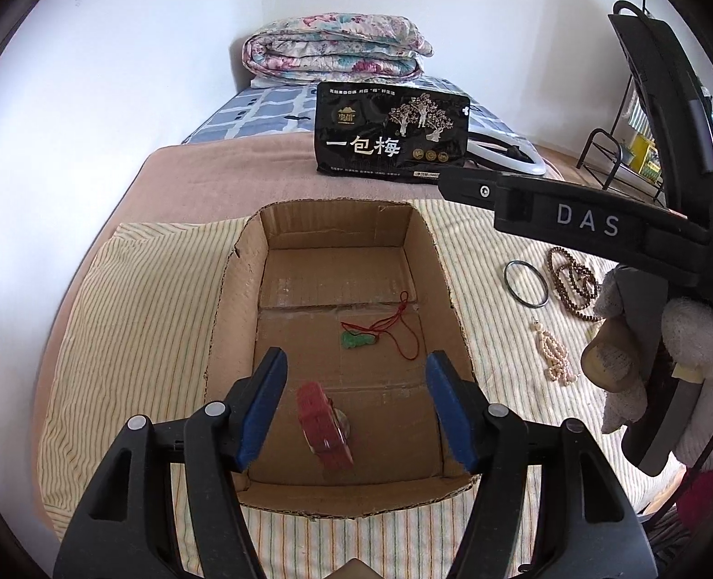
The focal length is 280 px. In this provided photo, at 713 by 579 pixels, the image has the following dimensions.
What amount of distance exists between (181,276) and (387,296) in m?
0.23

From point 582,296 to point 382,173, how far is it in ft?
1.16

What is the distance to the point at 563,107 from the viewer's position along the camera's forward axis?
49.42 inches

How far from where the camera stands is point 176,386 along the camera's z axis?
0.21 meters

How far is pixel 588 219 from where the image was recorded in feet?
0.21

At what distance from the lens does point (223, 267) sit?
293mm

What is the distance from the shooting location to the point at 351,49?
79.0cm

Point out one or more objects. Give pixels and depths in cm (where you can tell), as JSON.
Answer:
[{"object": "black snack bag", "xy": [390, 131], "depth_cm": 37.9}, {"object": "red cord", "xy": [360, 339]}, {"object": "open cardboard box", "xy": [244, 287], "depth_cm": 24.5}, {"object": "brown bead necklace", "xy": [575, 287]}, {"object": "red-strap watch", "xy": [324, 426], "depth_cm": 15.2}, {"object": "dark bangle", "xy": [526, 290]}]

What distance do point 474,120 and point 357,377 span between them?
898mm

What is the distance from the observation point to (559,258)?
339 mm

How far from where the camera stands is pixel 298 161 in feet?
1.48

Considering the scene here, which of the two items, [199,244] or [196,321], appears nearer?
[196,321]

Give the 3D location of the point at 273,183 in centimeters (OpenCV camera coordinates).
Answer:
(-13.0, -16.5, 40.6)

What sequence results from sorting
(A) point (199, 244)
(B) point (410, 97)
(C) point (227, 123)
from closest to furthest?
(A) point (199, 244), (B) point (410, 97), (C) point (227, 123)

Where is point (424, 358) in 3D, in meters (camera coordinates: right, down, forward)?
(0.060, 0.062, 0.241)

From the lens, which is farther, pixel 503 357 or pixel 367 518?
pixel 503 357

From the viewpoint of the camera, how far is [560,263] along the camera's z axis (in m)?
0.33

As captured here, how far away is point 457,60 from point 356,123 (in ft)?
4.75
